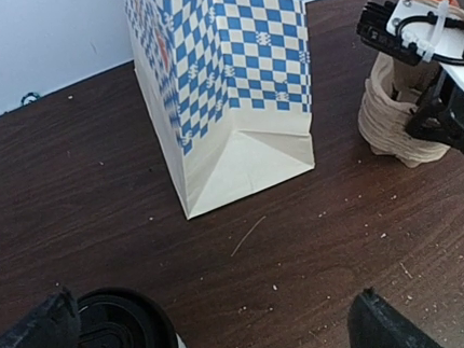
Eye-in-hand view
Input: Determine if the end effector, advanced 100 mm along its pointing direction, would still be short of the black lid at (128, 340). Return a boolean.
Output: False
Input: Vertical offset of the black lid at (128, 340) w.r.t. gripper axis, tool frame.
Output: Down by 114 mm.
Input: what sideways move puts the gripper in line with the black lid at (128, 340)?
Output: Left by 52 mm.
